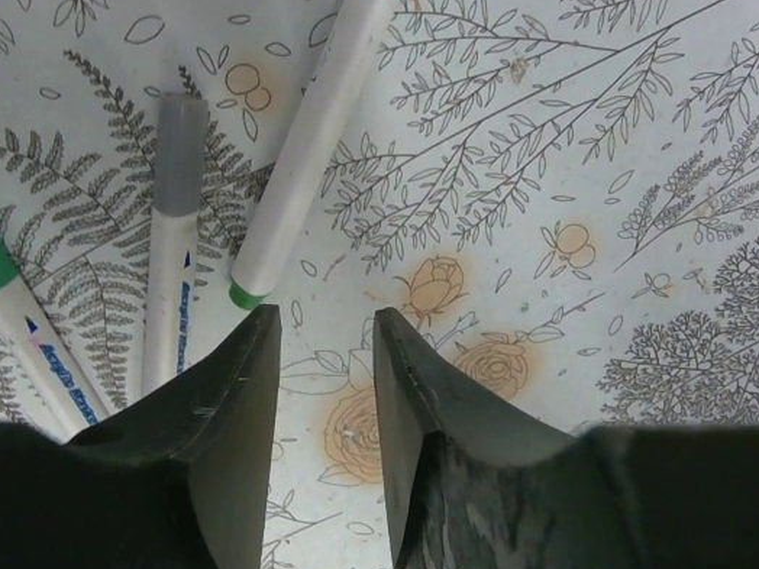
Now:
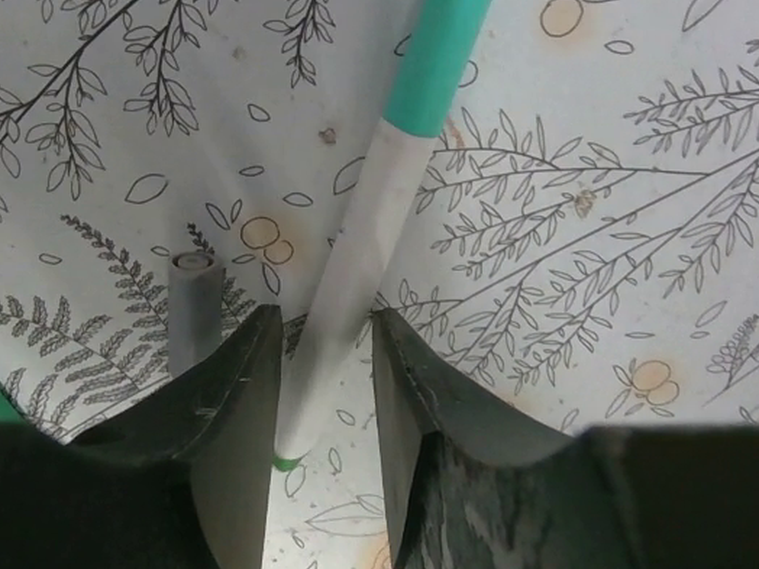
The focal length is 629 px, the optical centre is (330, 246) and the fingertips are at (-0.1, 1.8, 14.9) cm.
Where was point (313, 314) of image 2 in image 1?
[281, 162]
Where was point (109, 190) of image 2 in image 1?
[110, 29]
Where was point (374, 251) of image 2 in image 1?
[341, 104]
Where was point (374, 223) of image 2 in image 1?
[343, 78]
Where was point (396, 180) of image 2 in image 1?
[363, 37]
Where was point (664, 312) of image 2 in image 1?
[583, 177]
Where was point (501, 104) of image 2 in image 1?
out of view
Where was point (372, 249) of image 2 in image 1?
[340, 103]
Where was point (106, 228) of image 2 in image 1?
[105, 65]
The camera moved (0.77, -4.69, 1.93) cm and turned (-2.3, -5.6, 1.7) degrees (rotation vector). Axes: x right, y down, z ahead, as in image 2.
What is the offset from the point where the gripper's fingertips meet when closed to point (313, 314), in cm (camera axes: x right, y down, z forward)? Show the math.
In image 1: (281, 162)
Lens distortion: small
Without the rotation = (281, 162) rotated by (2.3, 5.6, -1.7) degrees = (340, 137)
Parallax in y = 137 − 314 = -177 px
Pixels from centre = 137 − 246 = -109 px
Depth = (focal length × move down − pixels from centre × move ahead) ÷ parallax = (629 × (-4.69) − (-109) × 1.93) ÷ (-177) = (-2950.01 − (-210.37)) ÷ (-177) = -2739.64 ÷ (-177) = 15.5 cm
Right of the camera = (x − centre x) × depth ÷ focal length = (313 − 330) × 15.5 ÷ 629 = -0.4 cm
Down from the camera = (y − centre y) × depth ÷ focal length = (314 − 246) × 15.5 ÷ 629 = 1.7 cm
Offset = (right, down, depth) − fingertips = (-0.4, 1.7, 15.5) − (-0.1, 1.8, 14.9) = (-0.3, -0.1, 0.6) cm
Is that point where the fingertips would close? yes
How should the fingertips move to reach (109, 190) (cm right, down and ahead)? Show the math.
In image 1: (110, 29)
Lens distortion: small
Without the rotation = (110, 29) rotated by (2.3, 5.6, -1.7) degrees = (168, 13)
Parallax in y = 13 − 190 = -177 px
Pixels from centre = 13 − 246 = -233 px
Depth = (focal length × move down − pixels from centre × move ahead) ÷ parallax = (629 × (-4.69) − (-233) × 1.93) ÷ (-177) = (-2950.01 − (-449.69)) ÷ (-177) = -2500.32 ÷ (-177) = 14.1 cm
Right of the camera = (x − centre x) × depth ÷ focal length = (109 − 330) × 14.1 ÷ 629 = -5.0 cm
Down from the camera = (y − centre y) × depth ÷ focal length = (190 − 246) × 14.1 ÷ 629 = -1.3 cm
Offset = (right, down, depth) − fingertips = (-5.0, -1.3, 14.1) − (-0.1, 1.8, 14.9) = (-4.9, -3.1, -0.8) cm
Is that point where the fingertips would close? no
